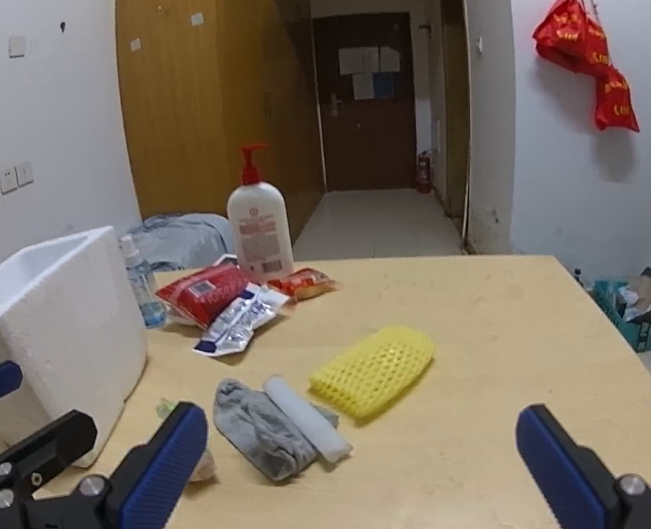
Judging by depth only, is the spot at (x=145, y=77) nearer to the viewer than the spot at (x=616, y=32)?
Answer: No.
For the spot at (x=457, y=113) and the spot at (x=210, y=65), how much farther from the camera is the first?
Answer: 114 cm.
Distance of the spot at (x=339, y=488) from the lens?
Answer: 23 cm.
The spot at (x=375, y=83) or the spot at (x=143, y=431): which one is farther away from the camera?
Answer: The spot at (x=375, y=83).
how far away is the spot at (x=457, y=113) from the spot at (x=210, y=65)
Answer: 194 cm.
